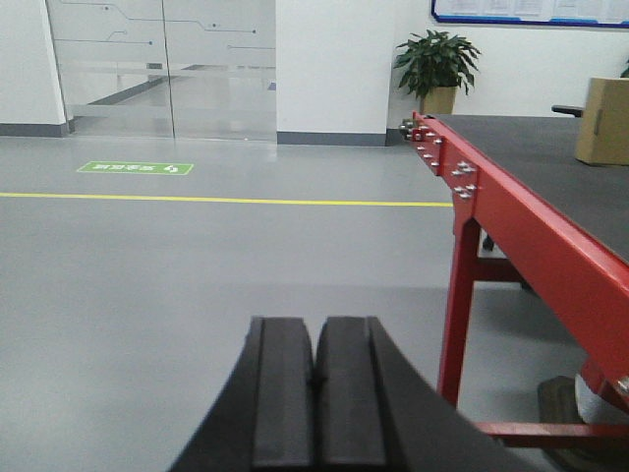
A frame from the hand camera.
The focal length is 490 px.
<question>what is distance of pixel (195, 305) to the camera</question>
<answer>180 centimeters</answer>
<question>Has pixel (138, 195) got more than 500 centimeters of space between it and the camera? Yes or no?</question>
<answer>no</answer>
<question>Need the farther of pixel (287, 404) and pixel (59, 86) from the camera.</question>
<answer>pixel (59, 86)</answer>
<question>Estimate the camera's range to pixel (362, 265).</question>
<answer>212 centimeters</answer>
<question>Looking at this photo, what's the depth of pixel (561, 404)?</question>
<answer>132 centimeters</answer>
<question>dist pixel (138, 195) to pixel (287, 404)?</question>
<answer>297 centimeters</answer>
